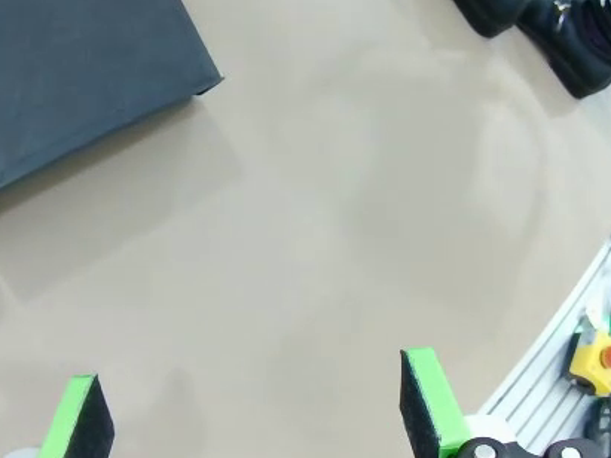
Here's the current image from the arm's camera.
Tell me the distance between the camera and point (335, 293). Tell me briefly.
18.3 inches.
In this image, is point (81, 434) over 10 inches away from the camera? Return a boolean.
False
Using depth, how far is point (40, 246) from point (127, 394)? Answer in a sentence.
My estimate is 5.1 inches.
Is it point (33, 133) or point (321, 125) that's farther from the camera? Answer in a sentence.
The more distant is point (321, 125).
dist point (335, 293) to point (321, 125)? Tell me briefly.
roughly 6.3 inches
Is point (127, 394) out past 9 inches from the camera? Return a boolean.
True
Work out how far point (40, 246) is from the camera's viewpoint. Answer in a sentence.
Point (40, 246) sits about 14.7 inches away.
